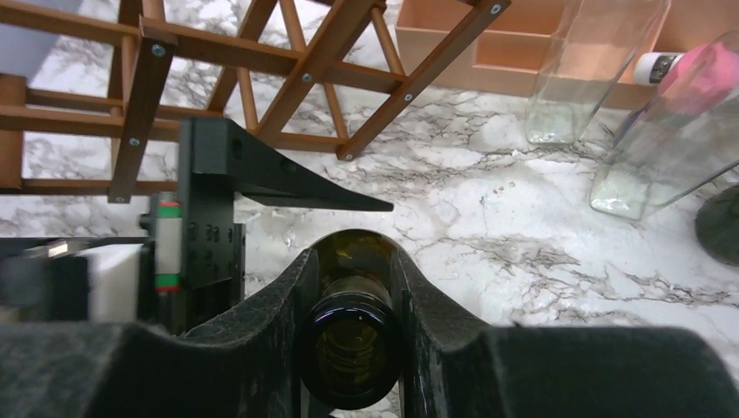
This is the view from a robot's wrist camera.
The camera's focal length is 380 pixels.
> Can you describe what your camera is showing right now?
My gripper is around a dark bottle above a white marble-patterned surface, with a brown slatted wooden rack at the upper left and several containers at the upper right.
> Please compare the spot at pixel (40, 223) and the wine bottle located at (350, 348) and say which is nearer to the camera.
the wine bottle located at (350, 348)
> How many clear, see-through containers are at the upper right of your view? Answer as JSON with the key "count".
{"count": 2}
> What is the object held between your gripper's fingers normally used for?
It is normally used to hold a liquid.
